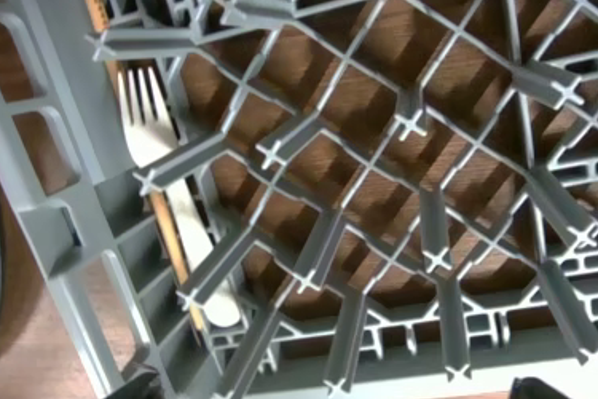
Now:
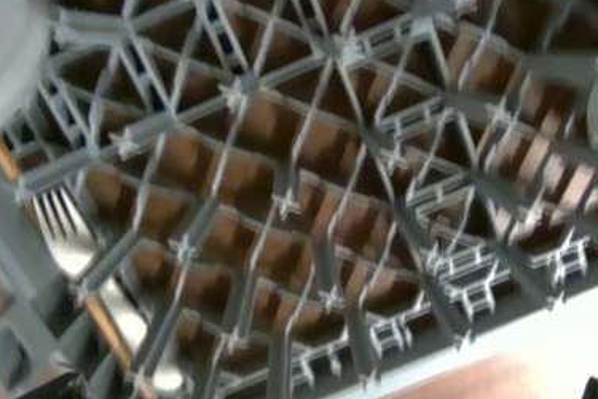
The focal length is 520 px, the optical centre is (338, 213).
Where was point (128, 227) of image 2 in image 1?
[216, 130]
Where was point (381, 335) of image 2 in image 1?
[473, 326]
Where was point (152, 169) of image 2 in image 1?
[255, 70]
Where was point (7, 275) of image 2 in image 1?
[76, 151]
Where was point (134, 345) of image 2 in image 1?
[194, 264]
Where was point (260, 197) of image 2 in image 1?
[370, 129]
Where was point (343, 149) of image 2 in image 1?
[482, 91]
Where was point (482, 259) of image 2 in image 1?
out of view
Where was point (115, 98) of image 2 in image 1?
out of view
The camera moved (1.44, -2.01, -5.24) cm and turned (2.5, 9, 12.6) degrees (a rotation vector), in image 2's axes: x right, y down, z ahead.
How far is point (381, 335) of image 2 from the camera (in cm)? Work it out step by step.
Same point in image 1: (473, 326)
Lens distortion: small
Without the rotation = (473, 326) rotated by (-2.5, -9, -12.6) degrees = (413, 323)
Parallax in x = 413 - 381 = 32 px
Pixels from centre = 413 - 338 = 75 px
Depth = (focal length × move right - pixels from centre × move ahead) / parallax = (520 × 1.44 - 75 × (-5.24)) / 32 = (748.8 - (-393)) / 32 = 1141.8 / 32 = 35.7 cm
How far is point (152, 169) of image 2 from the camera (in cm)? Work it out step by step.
Same point in image 1: (255, 70)
Lens distortion: small
Without the rotation = (255, 70) rotated by (-2.5, -9, -12.6) degrees = (142, 120)
Parallax in y = 120 - 169 = -49 px
Pixels from centre = 120 - 213 = -93 px
Depth = (focal length × move down - pixels from centre × move ahead) / parallax = (520 × (-2.01) - (-93) × (-5.24)) / (-49) = (-1045.2 - 487.32) / (-49) = -1532.52 / (-49) = 31.3 cm
